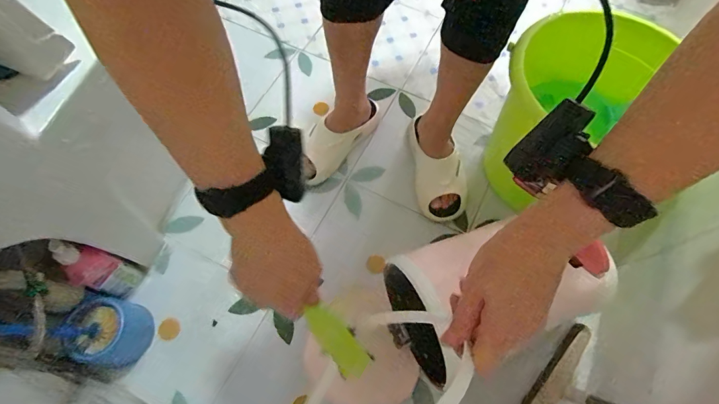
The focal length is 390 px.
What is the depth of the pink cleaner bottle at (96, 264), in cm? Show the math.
Edges: (48, 249), (145, 276)
Physical size ≈ 18.0 cm
Size in the image = √((145 - 48)² + (276 - 249)²) = 101 px
Distance from the camera = focal length · physical size / size in the image = 390 · 18.0 / 101 = 69.5 cm
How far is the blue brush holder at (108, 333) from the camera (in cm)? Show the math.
Edges: (62, 324), (154, 324)
Physical size ≈ 16.4 cm
Size in the image = 154 - 62 = 92 px
Distance from the camera = focal length · physical size / size in the image = 390 · 16.4 / 92 = 69.5 cm
